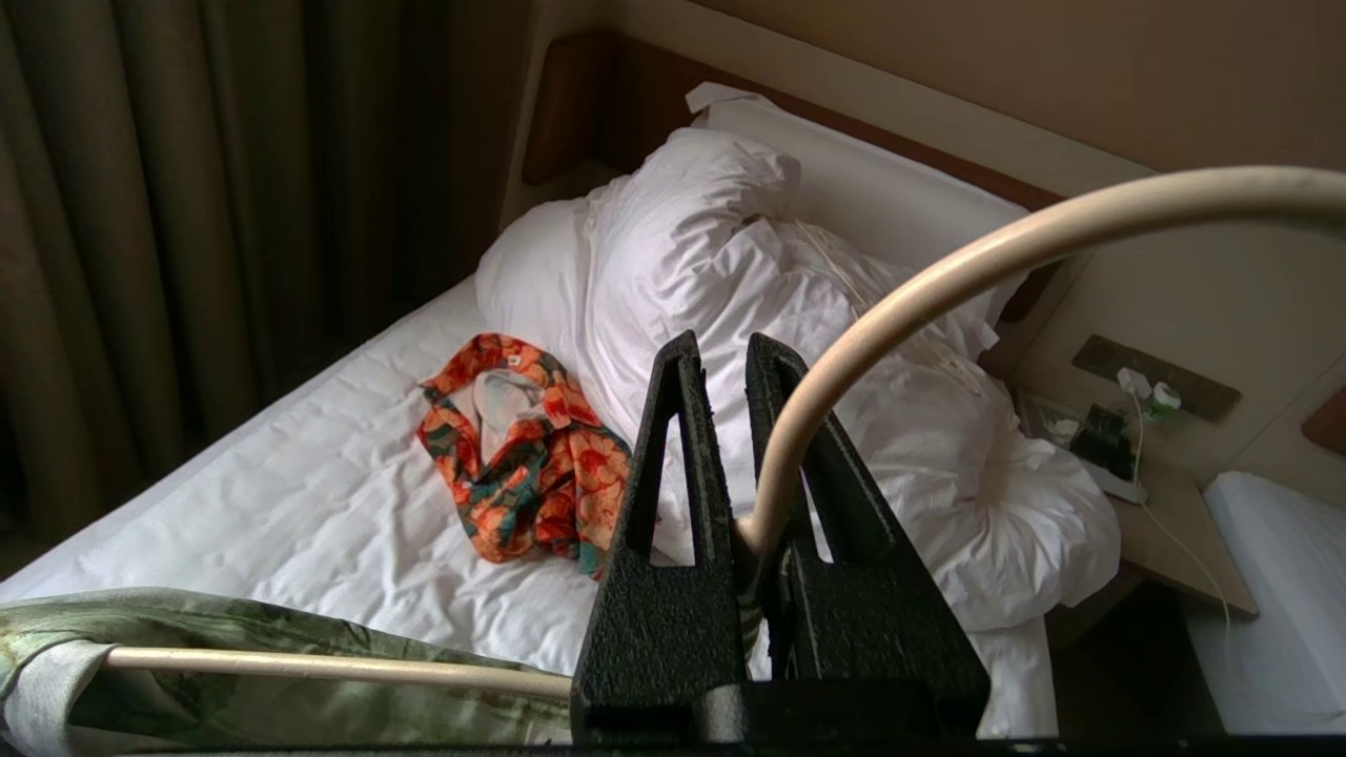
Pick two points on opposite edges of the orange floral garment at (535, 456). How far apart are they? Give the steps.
True span ≈ 22.4 cm
Endpoints: (459, 515), (593, 413)
Apparent span = √((593 − 459)² + (515 − 413)²) = 168 px
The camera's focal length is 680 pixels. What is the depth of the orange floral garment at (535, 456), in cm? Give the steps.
Distance from the camera = focal length × true span / apparent span = 680 × 22.4 / 168 = 90.7 cm
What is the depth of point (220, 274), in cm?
143.3
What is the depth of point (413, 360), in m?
1.118
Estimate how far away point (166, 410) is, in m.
1.464
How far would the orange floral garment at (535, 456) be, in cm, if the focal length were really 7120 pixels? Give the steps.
Distance from the camera = focal length × true span / apparent span = 7120 × 22.4 / 168 = 949.3 cm
